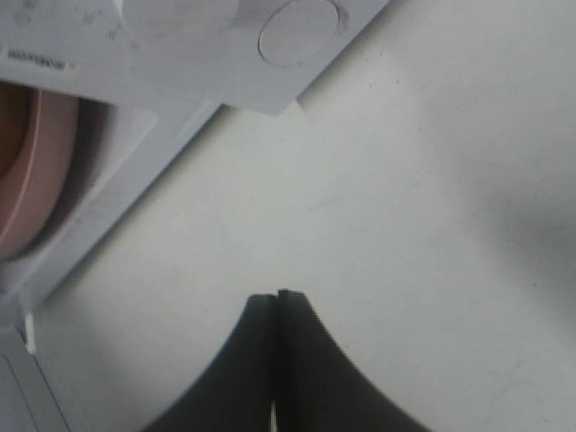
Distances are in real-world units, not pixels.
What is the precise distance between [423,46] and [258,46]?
0.070 metres

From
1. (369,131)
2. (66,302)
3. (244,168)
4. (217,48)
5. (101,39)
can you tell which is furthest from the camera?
(66,302)

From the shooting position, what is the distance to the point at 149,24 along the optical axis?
0.150m

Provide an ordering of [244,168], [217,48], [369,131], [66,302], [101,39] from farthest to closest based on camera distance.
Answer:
[66,302] → [244,168] → [369,131] → [217,48] → [101,39]

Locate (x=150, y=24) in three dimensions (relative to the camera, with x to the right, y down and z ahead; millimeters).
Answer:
(-42, -58, 150)

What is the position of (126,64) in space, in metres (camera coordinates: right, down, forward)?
(-0.059, -0.055, 0.182)

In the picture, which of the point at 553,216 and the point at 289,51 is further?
the point at 289,51

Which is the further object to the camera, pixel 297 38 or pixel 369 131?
pixel 369 131

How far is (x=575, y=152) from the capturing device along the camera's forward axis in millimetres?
173

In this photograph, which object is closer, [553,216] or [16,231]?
[553,216]

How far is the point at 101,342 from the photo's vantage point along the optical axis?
37.6 centimetres

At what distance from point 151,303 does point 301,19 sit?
0.715 ft

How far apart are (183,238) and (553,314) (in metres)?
0.211

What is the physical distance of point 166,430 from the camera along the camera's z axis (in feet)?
0.217

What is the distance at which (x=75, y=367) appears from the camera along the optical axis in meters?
0.400

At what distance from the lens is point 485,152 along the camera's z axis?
193 millimetres

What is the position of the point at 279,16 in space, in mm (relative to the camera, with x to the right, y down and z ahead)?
(-3, -76, 189)

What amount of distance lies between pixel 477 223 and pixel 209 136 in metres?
0.172

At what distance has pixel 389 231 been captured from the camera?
0.219 meters

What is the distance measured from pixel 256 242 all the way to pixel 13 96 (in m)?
0.207

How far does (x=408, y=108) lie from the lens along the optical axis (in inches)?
8.50

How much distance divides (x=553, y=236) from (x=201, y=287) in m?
0.193

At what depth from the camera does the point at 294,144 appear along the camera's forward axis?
259mm
